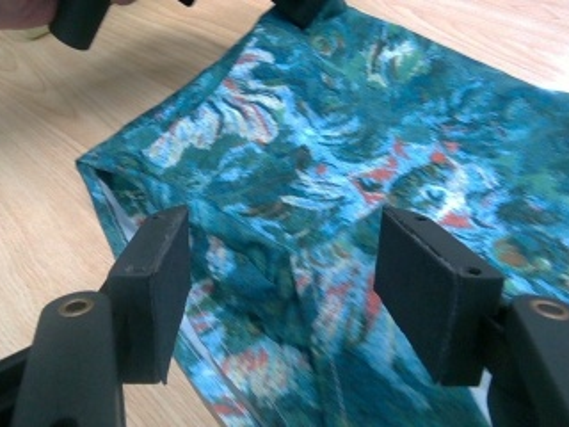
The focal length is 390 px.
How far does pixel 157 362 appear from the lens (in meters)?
0.071

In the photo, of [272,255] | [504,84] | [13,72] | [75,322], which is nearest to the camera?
[75,322]

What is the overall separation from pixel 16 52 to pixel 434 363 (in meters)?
0.323

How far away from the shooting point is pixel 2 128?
21.2cm

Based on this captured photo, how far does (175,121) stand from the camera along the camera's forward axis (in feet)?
0.651

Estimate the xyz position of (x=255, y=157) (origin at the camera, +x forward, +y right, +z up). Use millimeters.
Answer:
(191, -15, 28)

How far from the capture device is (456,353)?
0.249 ft

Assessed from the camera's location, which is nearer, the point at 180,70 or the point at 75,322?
the point at 75,322

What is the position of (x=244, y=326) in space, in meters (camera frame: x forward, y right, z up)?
(0.144, -0.015, -0.043)

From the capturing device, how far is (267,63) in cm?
21.7

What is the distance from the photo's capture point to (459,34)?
0.913 feet

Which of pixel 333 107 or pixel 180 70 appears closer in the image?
pixel 333 107

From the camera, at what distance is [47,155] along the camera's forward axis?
199mm

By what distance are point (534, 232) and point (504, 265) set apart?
0.025 meters

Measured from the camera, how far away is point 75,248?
0.165m

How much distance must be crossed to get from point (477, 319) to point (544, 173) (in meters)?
0.149

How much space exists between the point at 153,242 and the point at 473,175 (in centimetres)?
16.5

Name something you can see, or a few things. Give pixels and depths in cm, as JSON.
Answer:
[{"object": "cloth", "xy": [370, 152], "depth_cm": 20.1}]
